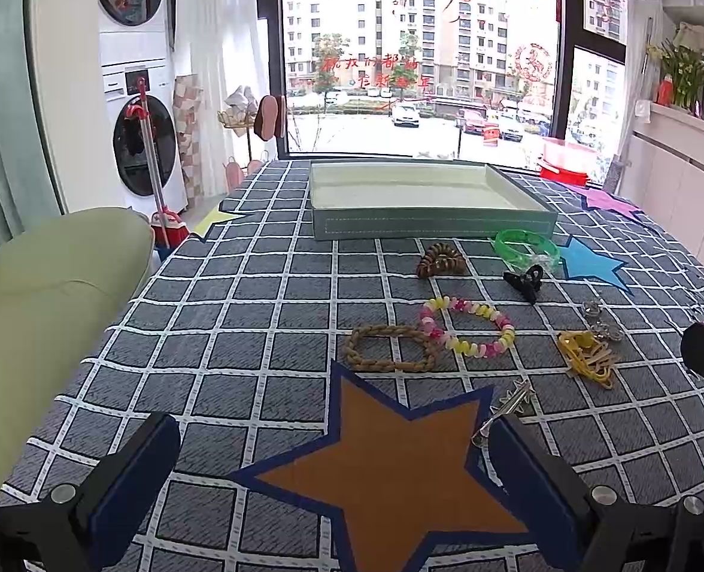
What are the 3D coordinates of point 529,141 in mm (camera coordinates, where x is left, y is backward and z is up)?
(-1145, -2057, 938)

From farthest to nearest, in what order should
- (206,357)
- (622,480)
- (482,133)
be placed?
(482,133) → (206,357) → (622,480)

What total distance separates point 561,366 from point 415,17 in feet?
7.307

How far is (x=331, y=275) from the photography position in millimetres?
326

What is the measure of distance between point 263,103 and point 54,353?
1.672m

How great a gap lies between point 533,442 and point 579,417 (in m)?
0.152

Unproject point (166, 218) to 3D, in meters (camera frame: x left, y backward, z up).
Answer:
(0.729, -1.318, 0.278)

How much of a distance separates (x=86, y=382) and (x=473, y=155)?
2.365 meters

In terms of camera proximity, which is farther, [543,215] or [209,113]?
[209,113]

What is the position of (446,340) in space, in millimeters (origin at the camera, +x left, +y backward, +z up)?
(-64, -240, -36)

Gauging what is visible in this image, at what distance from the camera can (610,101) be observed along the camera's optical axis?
1.752 m

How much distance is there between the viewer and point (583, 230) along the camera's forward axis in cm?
44.7

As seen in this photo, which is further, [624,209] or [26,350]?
[624,209]

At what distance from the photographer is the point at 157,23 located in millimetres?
1300

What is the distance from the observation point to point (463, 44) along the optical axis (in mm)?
1789

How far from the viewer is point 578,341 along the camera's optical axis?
24.8 centimetres

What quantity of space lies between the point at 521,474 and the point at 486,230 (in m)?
0.352

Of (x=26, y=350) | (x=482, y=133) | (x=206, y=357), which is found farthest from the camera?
(x=482, y=133)

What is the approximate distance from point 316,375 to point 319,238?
18.8cm

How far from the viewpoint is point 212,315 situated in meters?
0.275

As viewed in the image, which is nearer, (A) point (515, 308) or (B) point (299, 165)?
(A) point (515, 308)

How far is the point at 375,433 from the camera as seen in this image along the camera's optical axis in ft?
0.625

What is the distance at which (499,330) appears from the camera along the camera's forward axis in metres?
0.265
